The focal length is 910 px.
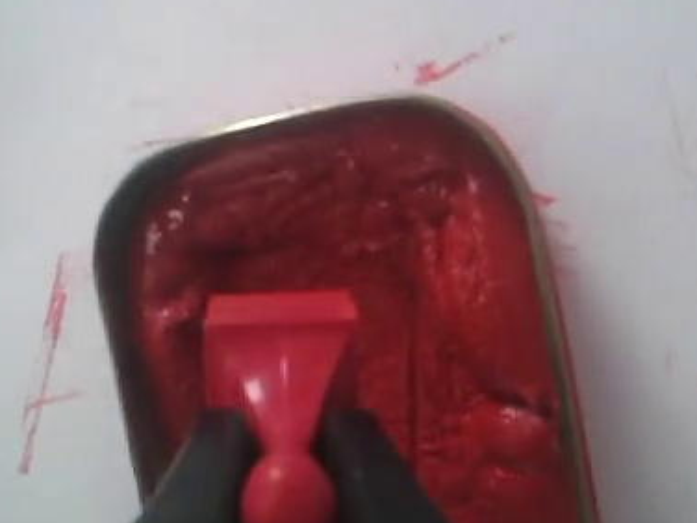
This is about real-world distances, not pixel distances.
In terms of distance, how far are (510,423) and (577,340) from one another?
2.2 cm

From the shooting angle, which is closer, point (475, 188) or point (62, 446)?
point (475, 188)

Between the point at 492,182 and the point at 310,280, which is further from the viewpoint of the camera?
the point at 310,280

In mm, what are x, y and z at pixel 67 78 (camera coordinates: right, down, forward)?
(-60, -39, 194)

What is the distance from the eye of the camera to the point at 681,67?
0.539ft

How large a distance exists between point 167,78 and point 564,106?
0.259ft

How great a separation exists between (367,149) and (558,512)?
0.072 m

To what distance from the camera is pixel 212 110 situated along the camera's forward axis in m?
0.186

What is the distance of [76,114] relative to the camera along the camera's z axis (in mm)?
194

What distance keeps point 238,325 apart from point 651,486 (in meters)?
0.094

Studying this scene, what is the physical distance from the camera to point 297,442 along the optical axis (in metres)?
0.110

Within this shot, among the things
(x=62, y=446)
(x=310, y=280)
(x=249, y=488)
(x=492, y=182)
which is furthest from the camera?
(x=62, y=446)

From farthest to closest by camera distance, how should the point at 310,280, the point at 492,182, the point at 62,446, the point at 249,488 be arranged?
the point at 62,446
the point at 310,280
the point at 492,182
the point at 249,488

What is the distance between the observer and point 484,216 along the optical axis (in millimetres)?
159

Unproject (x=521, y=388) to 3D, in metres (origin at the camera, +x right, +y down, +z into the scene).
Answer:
(0.030, 0.022, 0.160)

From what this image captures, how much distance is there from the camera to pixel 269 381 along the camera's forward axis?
11.3 centimetres

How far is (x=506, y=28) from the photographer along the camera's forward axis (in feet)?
0.559

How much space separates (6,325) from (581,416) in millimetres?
125

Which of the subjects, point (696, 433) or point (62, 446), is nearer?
point (696, 433)

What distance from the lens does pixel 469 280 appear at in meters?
0.162

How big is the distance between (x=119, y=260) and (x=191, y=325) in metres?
0.019

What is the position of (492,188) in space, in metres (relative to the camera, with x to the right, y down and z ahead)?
(0.024, -0.012, 0.157)

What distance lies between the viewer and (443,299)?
0.549 ft
